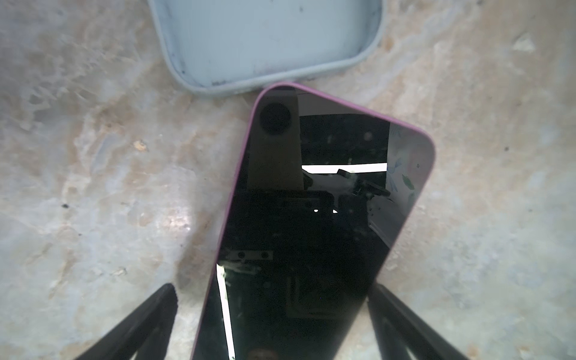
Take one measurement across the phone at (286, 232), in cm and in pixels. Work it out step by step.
Physical size ~ 7.5 cm
Edges: (226, 216), (384, 260)
Size in the image = sqrt((384 - 226)**2 + (260 - 216)**2) = 164 px
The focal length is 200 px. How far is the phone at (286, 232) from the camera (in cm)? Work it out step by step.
Depth = focal length * physical size / size in the image = 200 * 7.5 / 164 = 9.1 cm
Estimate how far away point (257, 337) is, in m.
0.103
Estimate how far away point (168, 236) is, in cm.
9.5
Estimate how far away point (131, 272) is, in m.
0.099
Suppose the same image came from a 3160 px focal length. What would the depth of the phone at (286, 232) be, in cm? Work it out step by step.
Depth = focal length * physical size / size in the image = 3160 * 7.5 / 164 = 144.5 cm
